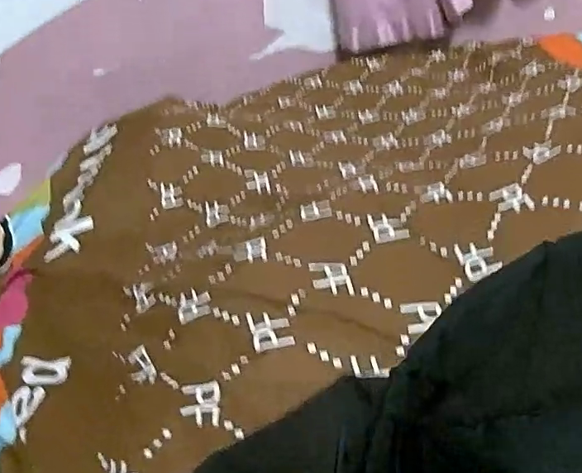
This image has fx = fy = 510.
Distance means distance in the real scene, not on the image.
> How far is pixel (x=149, y=419) from pixel (x=439, y=150)? Round it.
About 39 centimetres
> I'd like the distance from the camera to pixel (x=159, y=321). Round it.
About 37 centimetres
> Compute the depth of pixel (x=27, y=370) in camera coordinates. Round it.
About 44 centimetres
> Estimate depth: pixel (x=469, y=158). Round it.
About 45 centimetres
